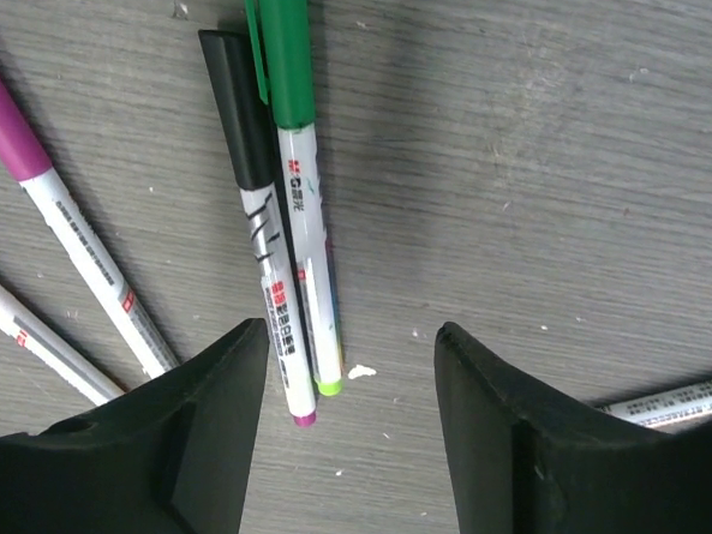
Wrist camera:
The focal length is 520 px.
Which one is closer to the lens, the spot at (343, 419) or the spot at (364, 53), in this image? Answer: The spot at (364, 53) is closest.
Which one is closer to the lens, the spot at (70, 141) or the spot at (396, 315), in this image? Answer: The spot at (70, 141) is closest.
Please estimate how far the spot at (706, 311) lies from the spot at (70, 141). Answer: That's roughly 21.0 cm.
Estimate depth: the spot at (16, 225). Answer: Its depth is about 16.5 cm.
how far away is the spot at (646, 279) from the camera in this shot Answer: Approximately 16.8 cm.
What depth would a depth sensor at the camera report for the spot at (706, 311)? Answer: Depth: 17.5 cm.
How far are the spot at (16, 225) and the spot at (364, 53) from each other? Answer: 12.3 cm or so.
